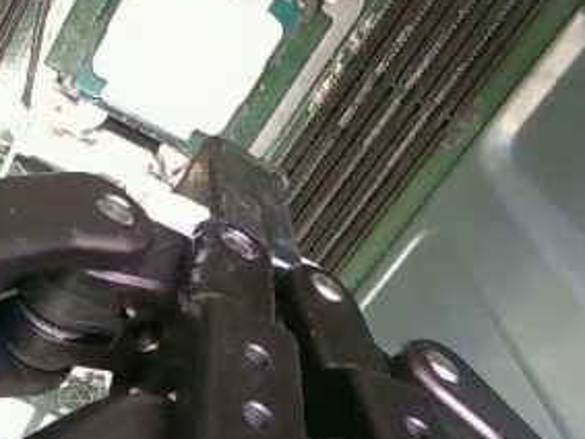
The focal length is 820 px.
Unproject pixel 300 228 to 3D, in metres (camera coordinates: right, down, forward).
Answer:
(0.002, 0.003, 0.265)

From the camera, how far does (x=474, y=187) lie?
25.3cm

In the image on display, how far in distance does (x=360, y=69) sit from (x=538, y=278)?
78mm

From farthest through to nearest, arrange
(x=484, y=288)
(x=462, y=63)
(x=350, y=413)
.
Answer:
(x=462, y=63), (x=484, y=288), (x=350, y=413)

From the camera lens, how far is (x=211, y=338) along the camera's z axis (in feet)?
0.306

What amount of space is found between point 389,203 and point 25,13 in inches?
4.92

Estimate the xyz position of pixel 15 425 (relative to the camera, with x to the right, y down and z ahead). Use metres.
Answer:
(-0.108, 0.080, 0.307)

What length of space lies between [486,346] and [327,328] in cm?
10.2

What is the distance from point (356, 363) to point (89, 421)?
47 millimetres

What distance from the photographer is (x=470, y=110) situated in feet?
0.843

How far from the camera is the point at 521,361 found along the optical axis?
0.201 m

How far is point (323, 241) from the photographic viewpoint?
0.881ft

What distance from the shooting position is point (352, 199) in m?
0.264

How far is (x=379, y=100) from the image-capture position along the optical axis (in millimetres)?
250

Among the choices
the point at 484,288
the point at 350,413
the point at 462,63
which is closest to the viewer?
the point at 350,413

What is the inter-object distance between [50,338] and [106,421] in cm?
2.9

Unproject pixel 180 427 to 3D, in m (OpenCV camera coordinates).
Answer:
(-0.011, 0.021, 0.081)

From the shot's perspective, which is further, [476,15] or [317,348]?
[476,15]

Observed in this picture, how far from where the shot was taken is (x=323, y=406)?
0.358 feet

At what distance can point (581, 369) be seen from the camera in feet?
0.607

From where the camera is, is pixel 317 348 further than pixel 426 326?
No

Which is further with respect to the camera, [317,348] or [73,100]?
[73,100]

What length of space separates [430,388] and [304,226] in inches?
5.80
